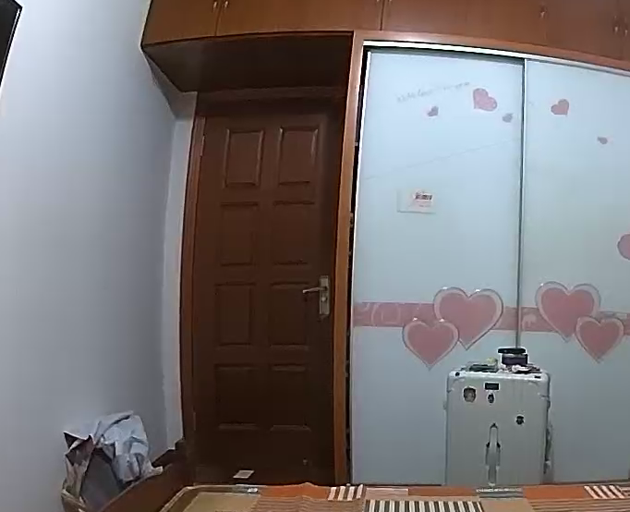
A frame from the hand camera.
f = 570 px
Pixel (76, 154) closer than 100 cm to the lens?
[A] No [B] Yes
[A]
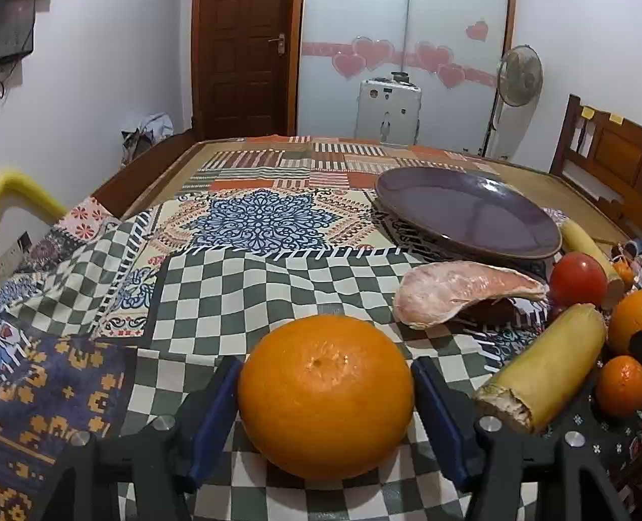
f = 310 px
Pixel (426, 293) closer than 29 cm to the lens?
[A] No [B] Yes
[B]
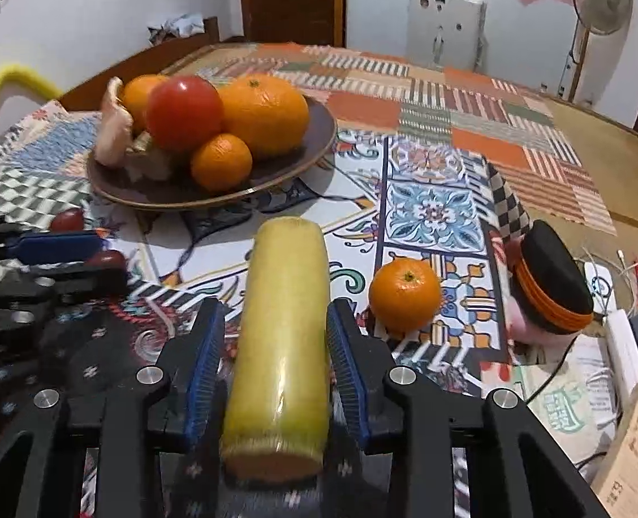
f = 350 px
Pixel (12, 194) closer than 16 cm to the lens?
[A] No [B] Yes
[A]
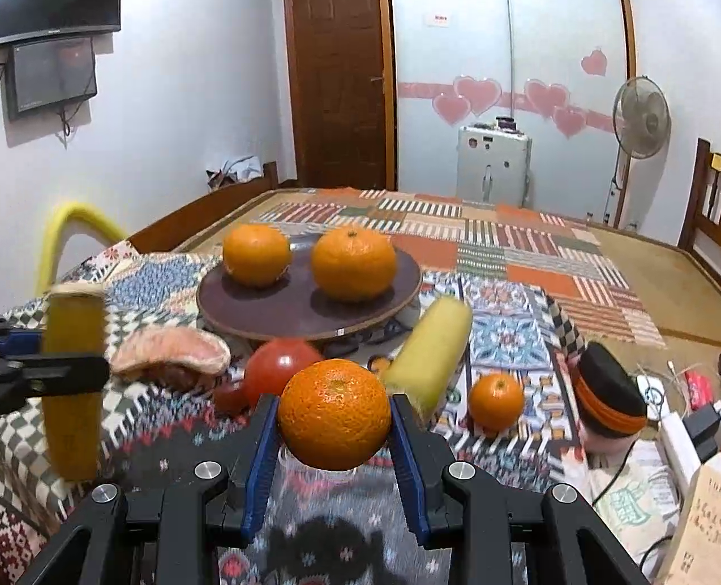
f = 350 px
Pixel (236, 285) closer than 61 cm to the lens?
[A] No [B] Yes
[B]
